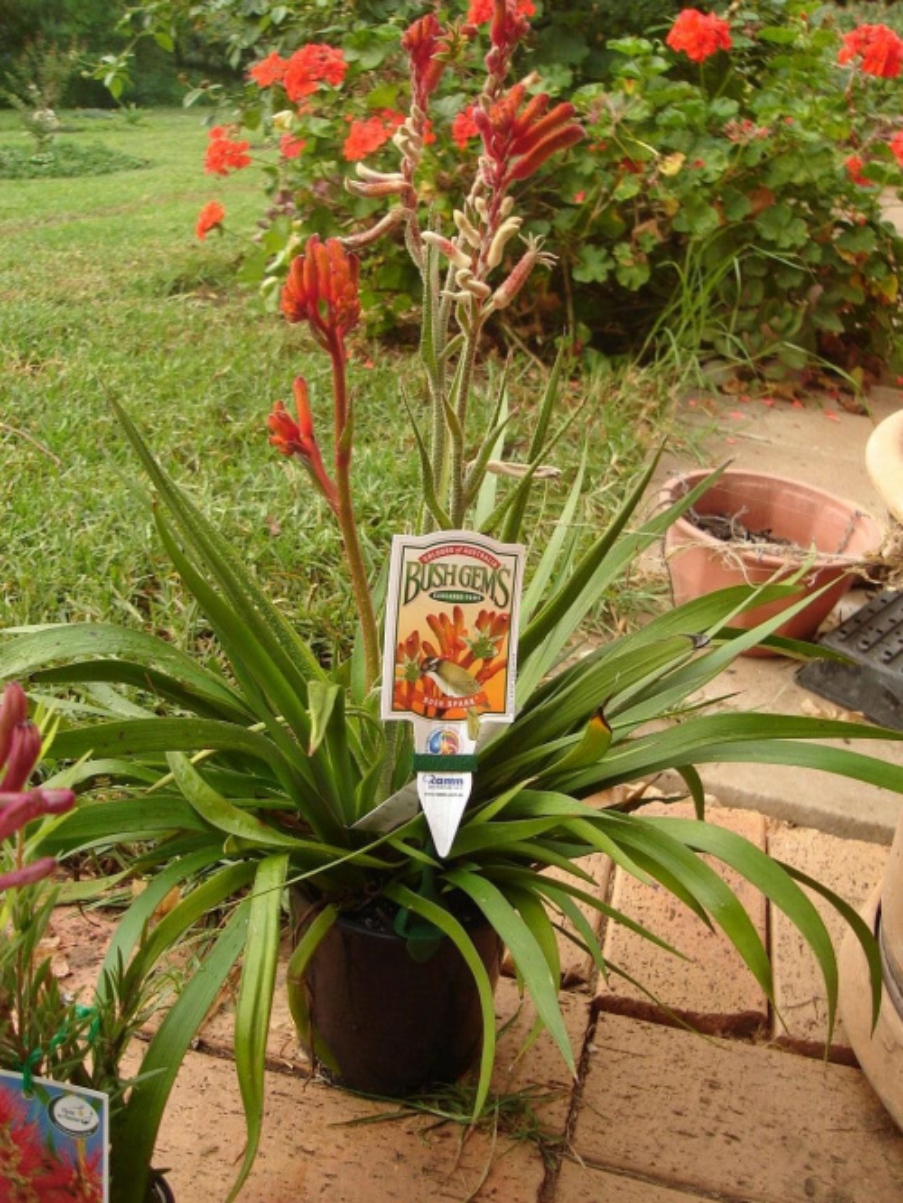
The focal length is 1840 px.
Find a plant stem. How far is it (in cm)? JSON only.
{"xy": [347, 510], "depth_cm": 120.6}
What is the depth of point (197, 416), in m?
2.443
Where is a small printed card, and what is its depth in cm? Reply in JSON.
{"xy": [450, 658], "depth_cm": 119.6}
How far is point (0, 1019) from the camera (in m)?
1.037
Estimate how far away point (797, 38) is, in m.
2.902
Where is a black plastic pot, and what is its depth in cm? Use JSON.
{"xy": [394, 1008], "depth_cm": 134.6}
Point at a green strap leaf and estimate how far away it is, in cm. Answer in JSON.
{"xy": [474, 969], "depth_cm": 120.7}
